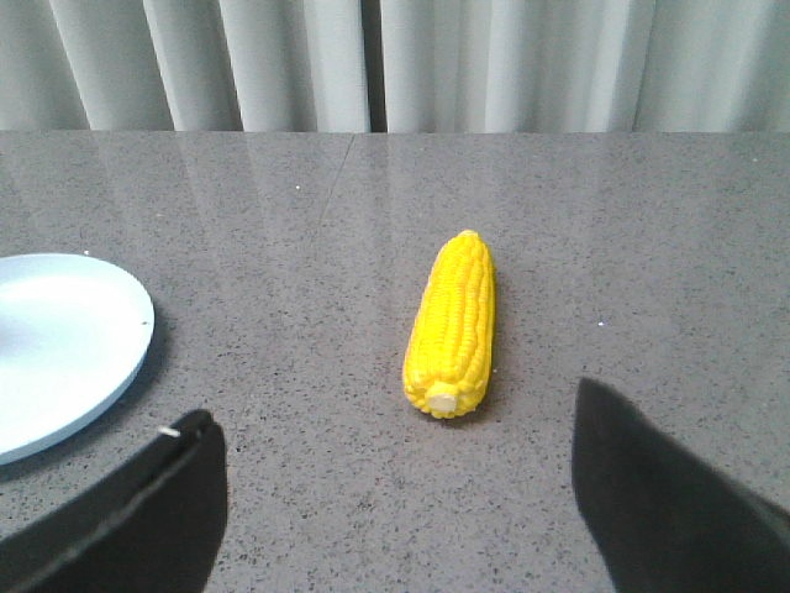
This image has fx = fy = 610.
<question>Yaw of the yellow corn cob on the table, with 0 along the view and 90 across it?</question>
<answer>~12°</answer>
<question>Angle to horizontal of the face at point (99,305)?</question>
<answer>~28°</answer>
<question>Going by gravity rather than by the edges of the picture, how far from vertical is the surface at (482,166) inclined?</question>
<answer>~90°</answer>
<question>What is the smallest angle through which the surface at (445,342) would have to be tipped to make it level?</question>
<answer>~12°</answer>
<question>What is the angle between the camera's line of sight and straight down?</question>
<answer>~53°</answer>
